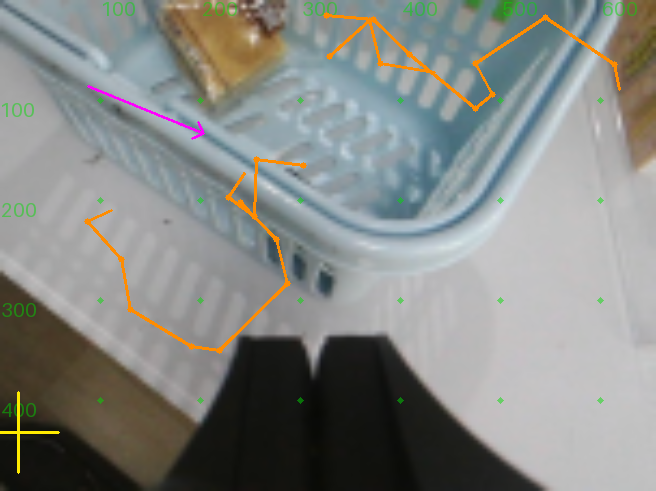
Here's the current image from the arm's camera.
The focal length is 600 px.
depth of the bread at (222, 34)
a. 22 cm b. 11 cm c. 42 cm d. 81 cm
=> c
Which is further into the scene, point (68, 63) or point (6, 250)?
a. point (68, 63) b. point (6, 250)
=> b
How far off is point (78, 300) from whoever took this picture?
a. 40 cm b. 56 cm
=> a
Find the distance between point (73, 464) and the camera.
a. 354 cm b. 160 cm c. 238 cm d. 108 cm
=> d
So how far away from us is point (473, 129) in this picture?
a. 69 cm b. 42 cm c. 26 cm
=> b
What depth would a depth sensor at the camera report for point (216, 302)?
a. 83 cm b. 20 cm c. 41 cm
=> c
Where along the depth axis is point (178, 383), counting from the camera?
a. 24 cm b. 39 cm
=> b
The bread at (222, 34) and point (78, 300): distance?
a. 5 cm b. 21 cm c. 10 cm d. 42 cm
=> b
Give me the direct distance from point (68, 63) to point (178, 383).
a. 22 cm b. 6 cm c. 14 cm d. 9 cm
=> a
